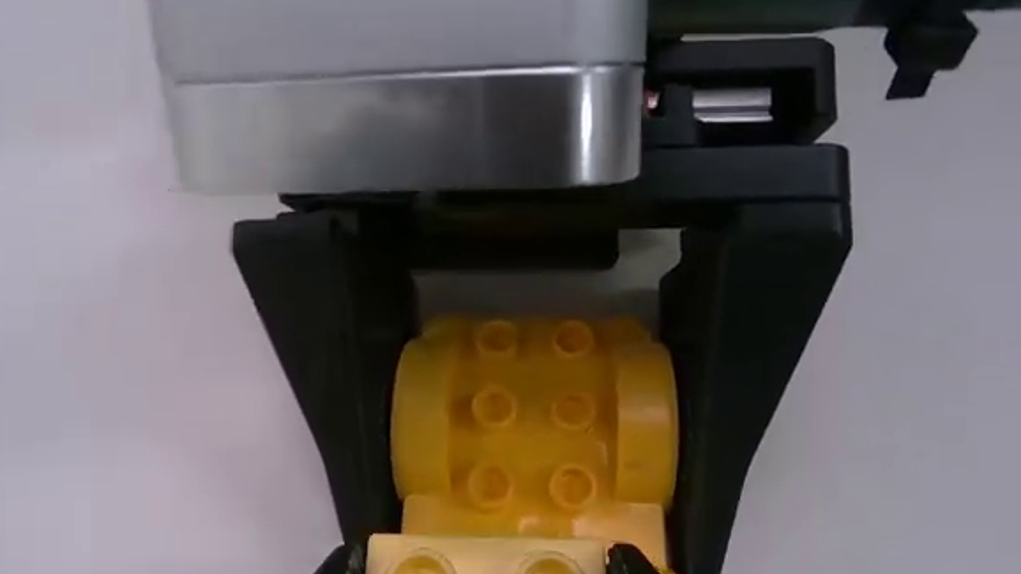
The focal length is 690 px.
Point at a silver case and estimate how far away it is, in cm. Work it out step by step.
Location: (403, 119)
Endpoints: (156, 51), (645, 51)
Span in the image = 645 − 156 = 489 px
Actual span ≈ 4.4 cm
Depth = focal length × actual span / span in the image = 690 × 4.4 / 489 = 6.2 cm
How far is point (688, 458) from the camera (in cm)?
12.2
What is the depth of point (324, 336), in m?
0.116
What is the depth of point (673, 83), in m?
0.113
